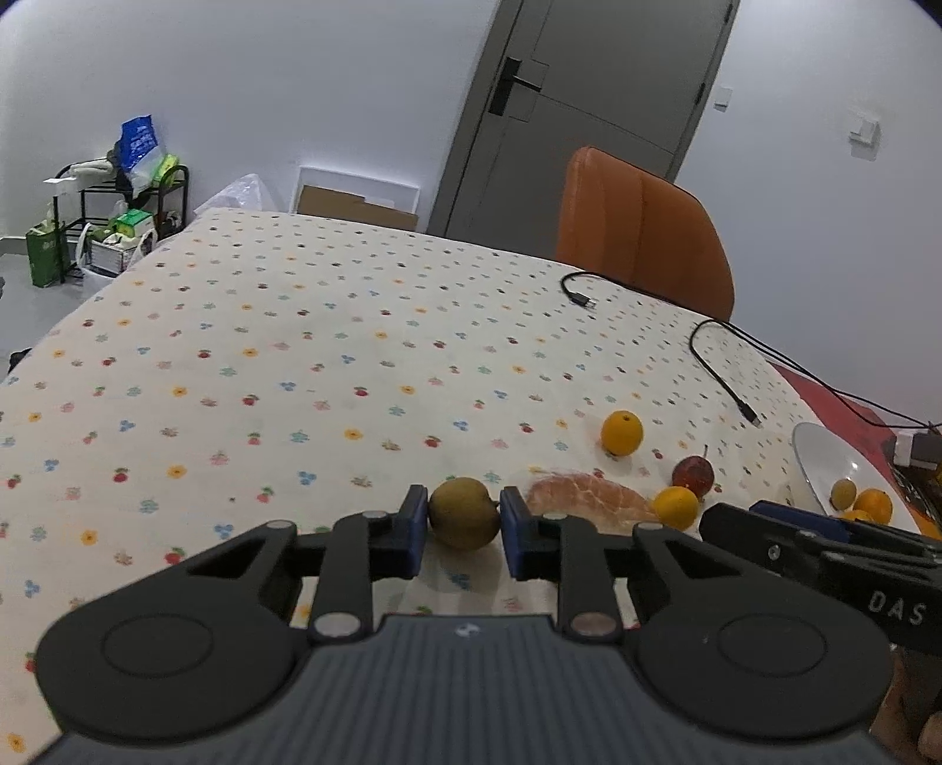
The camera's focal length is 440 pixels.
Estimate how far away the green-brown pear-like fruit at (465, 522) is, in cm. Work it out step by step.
Physical size ≈ 2.5 cm
Edges: (457, 477), (470, 551)
Size in pixels = √((470 - 457)² + (551 - 477)²) = 75 px
Depth = focal length · physical size / size in pixels = 440 · 2.5 / 75 = 14.7 cm
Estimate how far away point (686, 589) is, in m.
0.065
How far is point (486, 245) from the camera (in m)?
1.644
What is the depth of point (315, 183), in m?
1.408
